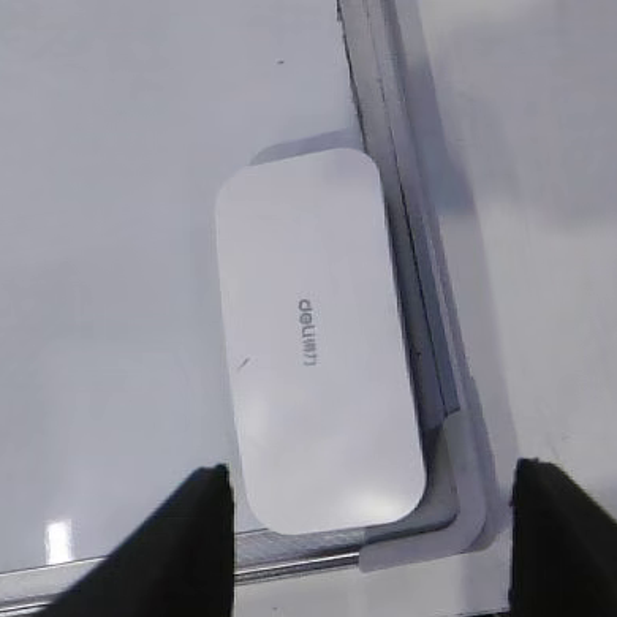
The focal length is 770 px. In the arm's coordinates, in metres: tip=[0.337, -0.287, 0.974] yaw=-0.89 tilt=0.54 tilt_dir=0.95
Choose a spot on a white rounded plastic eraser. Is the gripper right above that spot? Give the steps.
White rounded plastic eraser: pixel (314, 336)
Spot straight below the gripper: (422, 465)
Error right in the picture ≈ -0.036 m
Error up in the picture ≈ 0.042 m
Picture right, in the arm's axes = (cos(yaw), sin(yaw)) = (cos(-0.89), sin(-0.89)) = (0.629, -0.777)
Picture up, in the arm's axes = (-sin(yaw), cos(yaw)) = (0.777, 0.629)
Move = error right × picture right + error up × picture up = -0.036 × (0.629, -0.777) + 0.042 × (0.777, 0.629) = (0.010, 0.054) m
Target = tip + move = (0.337, -0.287) + (0.010, 0.054) = (0.347, -0.233) m
Distance to move = √(0.010² + 0.054²) = 0.055 m
Lined up (within 0.02 m)? 0.055 ≥ 0.02, so no
